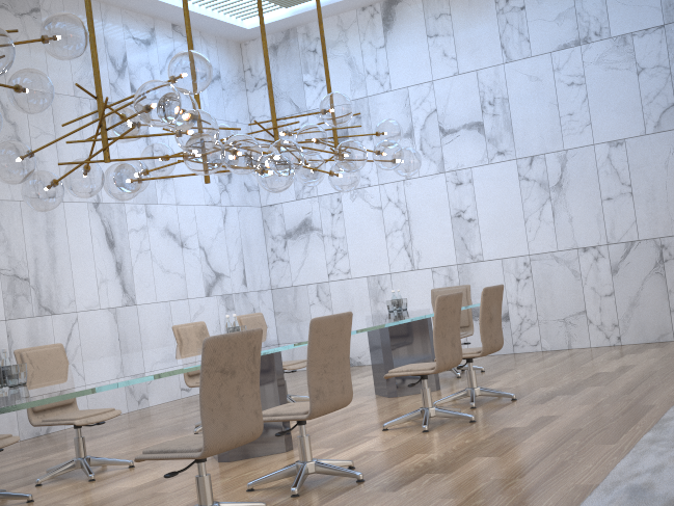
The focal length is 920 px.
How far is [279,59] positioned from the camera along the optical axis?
13.6 meters

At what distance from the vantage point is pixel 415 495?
4890mm

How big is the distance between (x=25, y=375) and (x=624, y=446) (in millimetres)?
3481

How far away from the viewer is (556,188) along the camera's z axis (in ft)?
38.3

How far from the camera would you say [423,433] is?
6.78 m

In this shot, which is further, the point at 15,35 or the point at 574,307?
the point at 574,307

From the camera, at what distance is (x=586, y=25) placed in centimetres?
1145

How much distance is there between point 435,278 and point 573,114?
2809mm

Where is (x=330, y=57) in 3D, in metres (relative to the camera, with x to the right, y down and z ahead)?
(-0.09, -2.79, 13.21)

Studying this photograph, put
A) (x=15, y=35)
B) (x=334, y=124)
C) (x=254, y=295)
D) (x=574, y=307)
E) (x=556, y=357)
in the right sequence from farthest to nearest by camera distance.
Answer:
(x=254, y=295) → (x=574, y=307) → (x=556, y=357) → (x=15, y=35) → (x=334, y=124)

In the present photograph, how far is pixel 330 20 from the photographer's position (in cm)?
1319

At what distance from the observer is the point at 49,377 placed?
547cm

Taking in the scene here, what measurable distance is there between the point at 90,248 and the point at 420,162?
426 centimetres

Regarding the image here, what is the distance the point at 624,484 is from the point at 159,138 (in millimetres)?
8796

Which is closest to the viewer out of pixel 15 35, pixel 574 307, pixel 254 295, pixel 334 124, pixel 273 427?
pixel 273 427

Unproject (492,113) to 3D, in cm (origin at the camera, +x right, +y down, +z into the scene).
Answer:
(203, -182, 1206)

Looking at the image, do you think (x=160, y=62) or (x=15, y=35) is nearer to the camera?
(x=15, y=35)

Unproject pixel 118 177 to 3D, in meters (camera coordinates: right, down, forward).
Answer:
(-1.56, -0.54, 6.57)

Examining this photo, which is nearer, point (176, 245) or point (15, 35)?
point (15, 35)

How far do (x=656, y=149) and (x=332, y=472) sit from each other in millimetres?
7276

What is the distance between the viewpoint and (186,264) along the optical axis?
12.1 m

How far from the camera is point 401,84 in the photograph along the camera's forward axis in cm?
1268

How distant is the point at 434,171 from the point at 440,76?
1.28 metres
